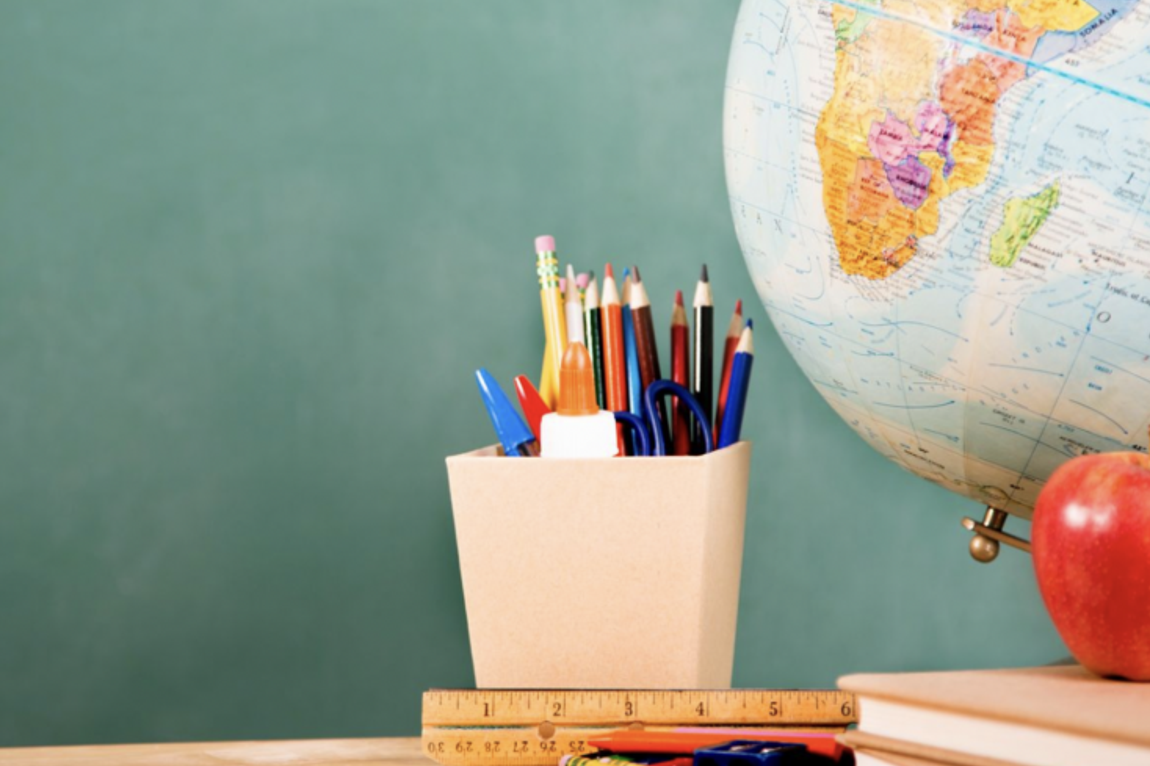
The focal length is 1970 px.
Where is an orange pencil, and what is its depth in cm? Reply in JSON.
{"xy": [613, 350], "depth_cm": 76.2}
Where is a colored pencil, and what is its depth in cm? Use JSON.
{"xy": [708, 740], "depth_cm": 64.8}
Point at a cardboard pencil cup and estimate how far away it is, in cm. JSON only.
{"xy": [602, 567], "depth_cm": 69.7}
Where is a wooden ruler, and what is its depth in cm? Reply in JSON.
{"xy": [524, 743], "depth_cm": 67.0}
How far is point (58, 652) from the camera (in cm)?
91.3
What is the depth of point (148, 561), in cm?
92.0
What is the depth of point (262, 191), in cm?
92.9
